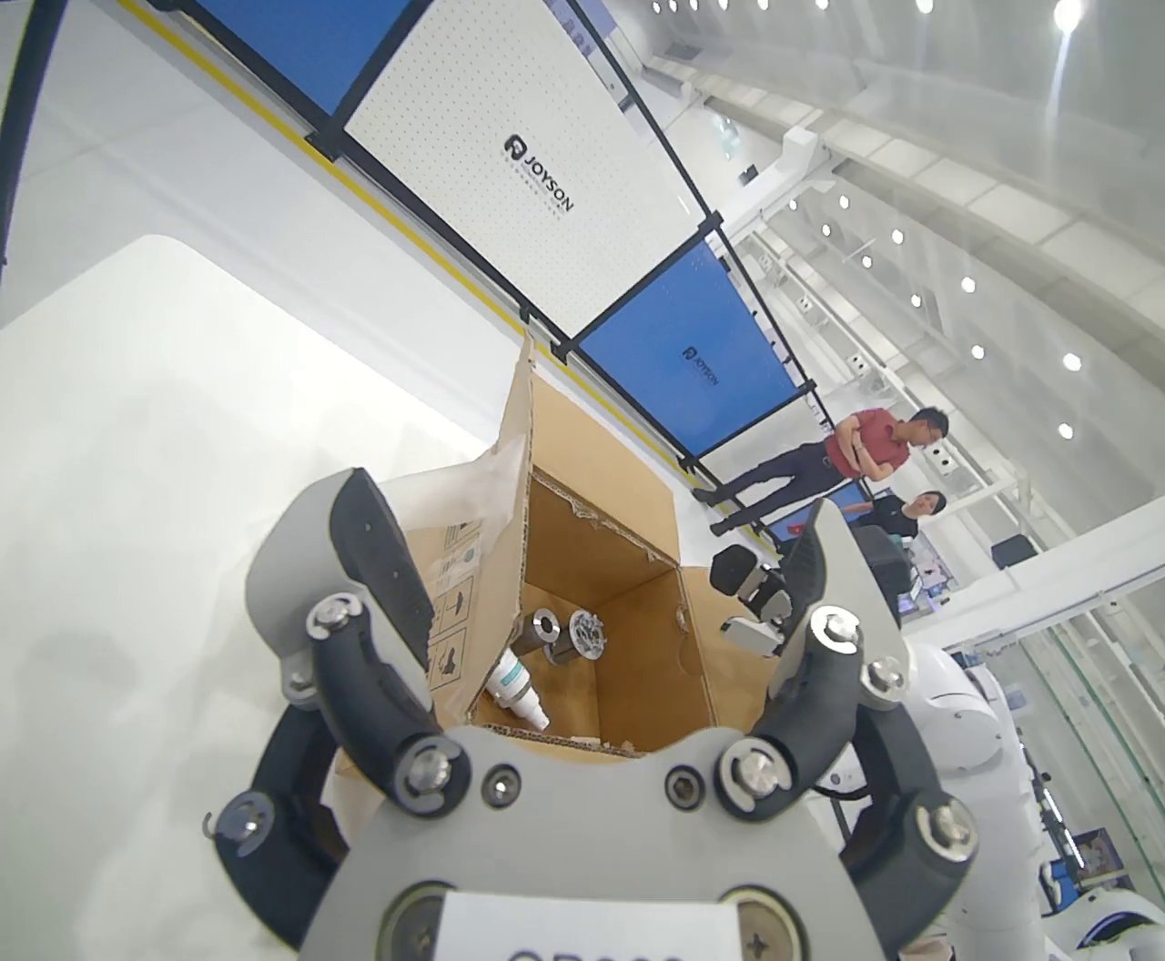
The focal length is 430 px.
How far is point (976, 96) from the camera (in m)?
3.625
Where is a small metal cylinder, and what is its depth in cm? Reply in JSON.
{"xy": [584, 639], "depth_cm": 49.7}
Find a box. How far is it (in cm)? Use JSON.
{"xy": [588, 535], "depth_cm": 48.8}
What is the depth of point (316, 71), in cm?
166.3
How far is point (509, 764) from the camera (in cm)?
6.3
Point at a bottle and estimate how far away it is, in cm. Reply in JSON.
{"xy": [511, 682], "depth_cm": 41.4}
